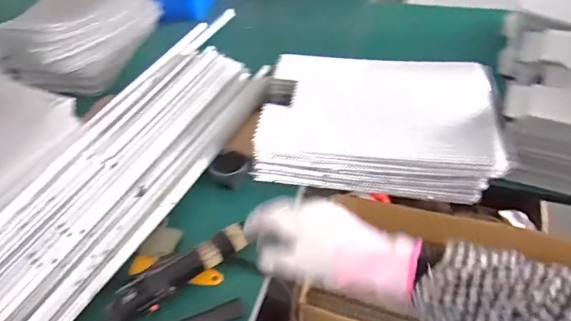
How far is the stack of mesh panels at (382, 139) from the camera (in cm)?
68.7
